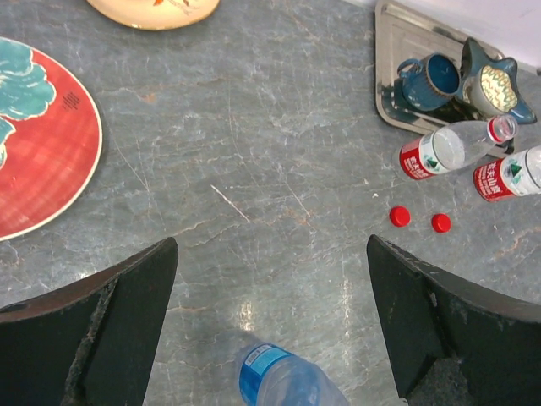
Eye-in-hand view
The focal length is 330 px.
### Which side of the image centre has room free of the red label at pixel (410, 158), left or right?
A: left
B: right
A

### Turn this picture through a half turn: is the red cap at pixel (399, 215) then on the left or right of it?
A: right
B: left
B

